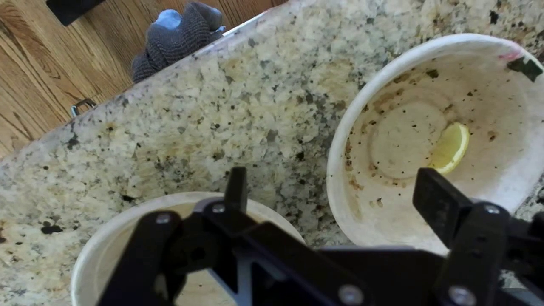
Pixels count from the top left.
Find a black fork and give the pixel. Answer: Not found
How much is the distance from point 466,108 to the lemon wedge at 451,149? Roughly is fine. Don't use digits. Answer: Four centimetres
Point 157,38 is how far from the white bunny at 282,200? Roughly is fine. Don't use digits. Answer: Not in this picture
